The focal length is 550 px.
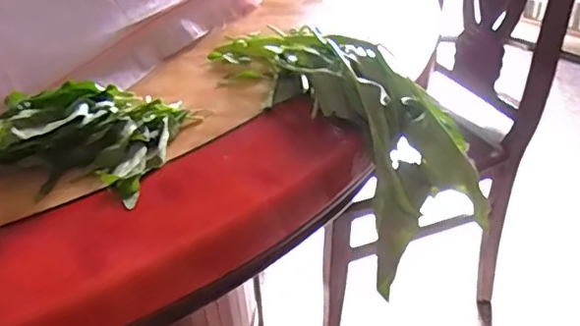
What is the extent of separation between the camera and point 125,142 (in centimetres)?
40.9

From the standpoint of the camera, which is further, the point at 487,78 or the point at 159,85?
the point at 487,78

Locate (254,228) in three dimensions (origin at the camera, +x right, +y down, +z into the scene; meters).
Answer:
(-0.024, 0.043, 0.367)

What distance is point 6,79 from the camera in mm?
430

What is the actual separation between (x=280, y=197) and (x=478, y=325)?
3.234 feet

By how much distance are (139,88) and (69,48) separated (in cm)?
6.8

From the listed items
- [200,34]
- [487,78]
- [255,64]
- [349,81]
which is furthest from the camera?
[487,78]

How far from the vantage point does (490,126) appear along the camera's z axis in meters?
1.120

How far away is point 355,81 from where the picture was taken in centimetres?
42.7

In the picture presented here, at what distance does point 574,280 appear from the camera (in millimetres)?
1275

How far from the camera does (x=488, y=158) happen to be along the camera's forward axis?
984 mm

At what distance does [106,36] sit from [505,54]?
30.52 inches

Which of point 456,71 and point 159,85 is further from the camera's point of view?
point 456,71

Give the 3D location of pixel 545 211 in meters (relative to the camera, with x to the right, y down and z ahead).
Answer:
(0.652, 0.124, 1.413)

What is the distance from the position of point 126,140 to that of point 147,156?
21 millimetres

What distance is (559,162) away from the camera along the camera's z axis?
1.561 meters

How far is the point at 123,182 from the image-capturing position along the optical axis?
37.5 cm

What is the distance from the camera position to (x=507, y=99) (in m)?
1.048

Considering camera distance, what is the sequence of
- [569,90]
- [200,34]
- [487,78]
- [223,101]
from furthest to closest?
[569,90], [487,78], [200,34], [223,101]

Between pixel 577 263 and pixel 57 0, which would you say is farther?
pixel 577 263

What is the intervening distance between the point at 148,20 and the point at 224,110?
0.497ft

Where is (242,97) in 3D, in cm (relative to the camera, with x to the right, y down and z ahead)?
(-4.2, -5.8, 48.9)

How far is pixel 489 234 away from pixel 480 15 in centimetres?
43.9
